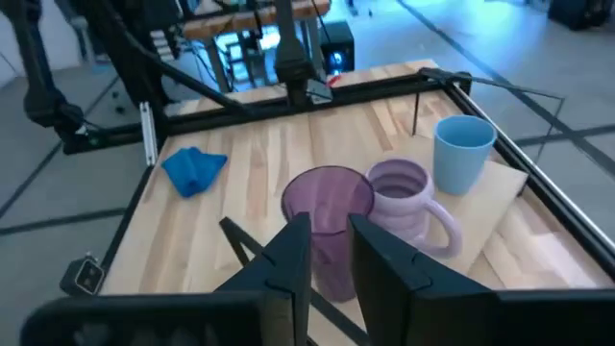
[request] In the approach direction, what's the distance between the fingertips and the light-blue cup @ 466,135? Round it.
[reply] 36cm
[request] How far in the gripper's pointing direction does the dark-purple cup @ 330,191 lie beyond the fingertips? Round it.
[reply] 20cm
[request] The light-blue cup @ 466,135 sideways from the fingers: how far? Round it.
[reply] right: 23cm
